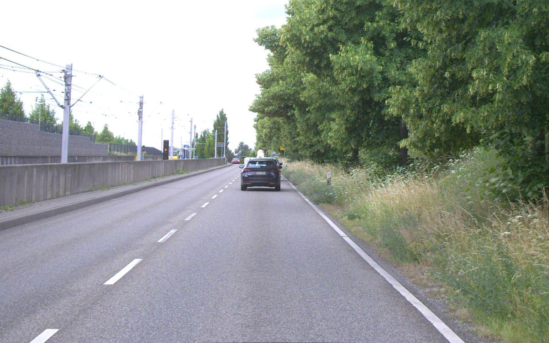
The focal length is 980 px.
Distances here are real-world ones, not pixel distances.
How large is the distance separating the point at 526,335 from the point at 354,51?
20042mm

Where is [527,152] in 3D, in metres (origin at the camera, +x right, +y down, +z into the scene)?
(4.13, -0.25, 15.86)

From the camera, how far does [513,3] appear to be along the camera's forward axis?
12.7 metres

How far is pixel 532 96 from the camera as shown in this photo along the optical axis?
12.1 meters

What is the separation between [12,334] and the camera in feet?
27.4

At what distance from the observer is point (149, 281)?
12020 mm

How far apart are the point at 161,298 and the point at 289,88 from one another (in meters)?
32.4

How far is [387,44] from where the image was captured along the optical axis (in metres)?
28.2

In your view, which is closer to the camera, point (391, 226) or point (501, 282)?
point (501, 282)

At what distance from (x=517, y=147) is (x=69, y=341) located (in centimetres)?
817

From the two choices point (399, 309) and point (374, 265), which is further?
point (374, 265)

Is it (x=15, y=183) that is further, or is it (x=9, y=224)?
(x=15, y=183)

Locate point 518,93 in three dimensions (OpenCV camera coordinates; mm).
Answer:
(3012, -914, 12014)

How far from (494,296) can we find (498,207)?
21.9 feet

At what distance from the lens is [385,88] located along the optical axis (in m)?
27.0

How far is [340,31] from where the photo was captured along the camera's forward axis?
90.7 feet

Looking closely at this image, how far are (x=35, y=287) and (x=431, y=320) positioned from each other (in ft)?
15.5

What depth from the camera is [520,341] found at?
26.2 feet

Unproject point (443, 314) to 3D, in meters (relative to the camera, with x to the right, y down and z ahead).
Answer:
(1.71, 1.46, 9.82)

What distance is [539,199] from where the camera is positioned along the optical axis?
45.7ft

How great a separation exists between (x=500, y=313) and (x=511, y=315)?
4.5 inches

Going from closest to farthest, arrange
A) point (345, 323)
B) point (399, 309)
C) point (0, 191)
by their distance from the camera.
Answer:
point (345, 323), point (399, 309), point (0, 191)

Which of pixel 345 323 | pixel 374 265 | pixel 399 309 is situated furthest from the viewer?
pixel 374 265
